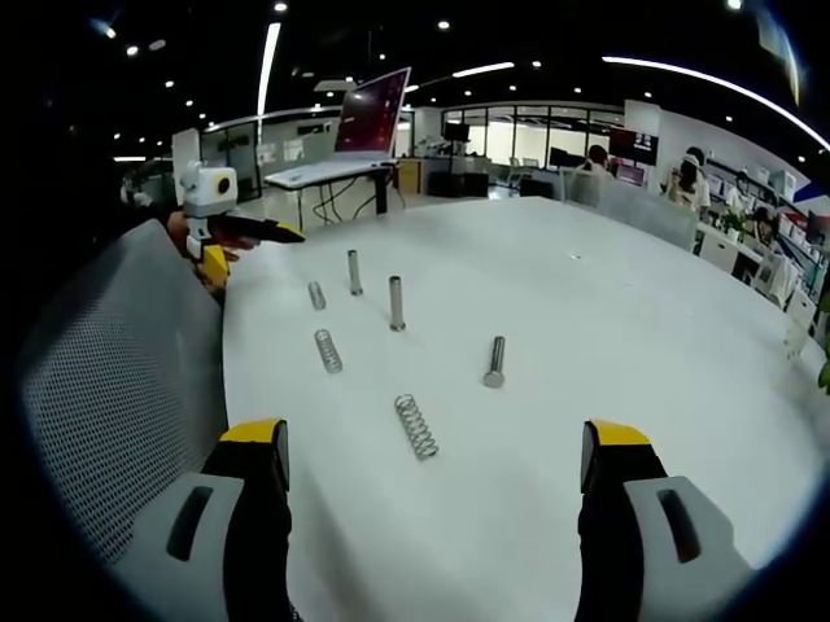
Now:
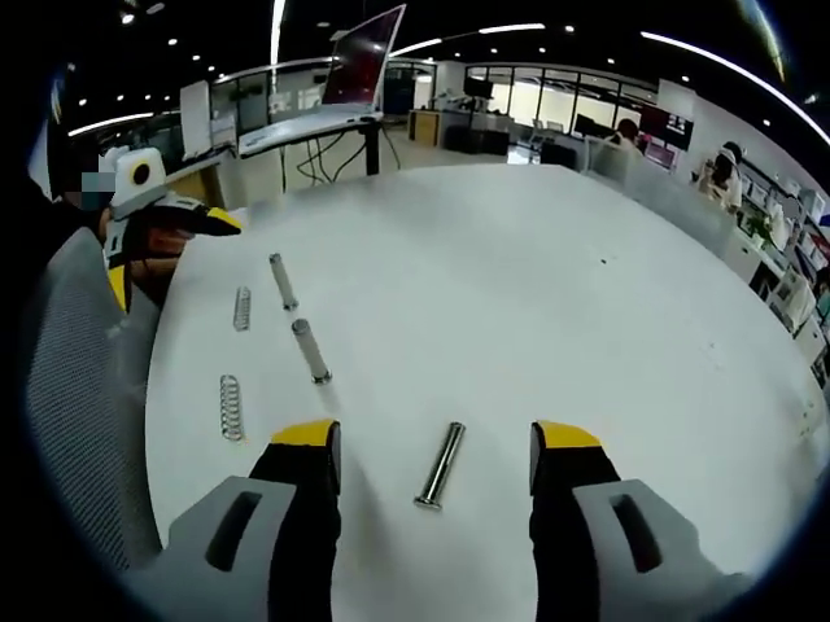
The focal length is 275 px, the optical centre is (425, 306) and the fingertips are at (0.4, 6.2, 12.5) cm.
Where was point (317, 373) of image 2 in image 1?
[395, 323]
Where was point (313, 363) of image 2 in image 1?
[394, 312]
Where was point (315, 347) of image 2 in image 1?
[400, 299]
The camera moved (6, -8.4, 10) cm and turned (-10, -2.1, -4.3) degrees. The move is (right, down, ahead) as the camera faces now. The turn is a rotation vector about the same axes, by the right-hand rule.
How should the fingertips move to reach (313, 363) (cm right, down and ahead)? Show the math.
Match in image 1: (394, 312)
Lens distortion: small
Corrected for the turn = (394, 312) rotated by (10, 2.1, 4.3) degrees = (405, 262)
Parallax in y = 262 − 363 = -101 px
Pixels from centre = 262 − 306 = -44 px
Depth = (focal length × move down − pixels from centre × move ahead) / parallax = (275 × (-8.4) − (-44) × 10) / (-101) = (-2310 − (-440)) / (-101) = -1870 / (-101) = 18.5 cm
Right of the camera ≈ -8.2 cm
Down from the camera ≈ 4.1 cm
From the fingertips = (right, down, depth) − fingertips = (-8.2, 4.1, 18.5) − (0.4, 6.2, 12.5) = (-8.6, -2.1, 6.0) cm
Between the fingers? no
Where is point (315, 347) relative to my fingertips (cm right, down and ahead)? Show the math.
Match in image 1: (400, 299)
Lens distortion: small
Corrected for the turn = (400, 299) rotated by (10, 2.1, 4.3) degrees = (412, 249)
Parallax in y = 249 − 347 = -98 px
Pixels from centre = 249 − 306 = -57 px
Depth = (focal length × move down − pixels from centre × move ahead) / parallax = (275 × (-8.4) − (-57) × 10) / (-98) = (-2310 − (-570)) / (-98) = -1740 / (-98) = 17.8 cm
Right of the camera ≈ -7.6 cm
Down from the camera ≈ 2.8 cm
From the fingertips = (right, down, depth) − fingertips = (-7.6, 2.8, 17.8) − (0.4, 6.2, 12.5) = (-8.0, -3.4, 5.3) cm
Between the fingers? no
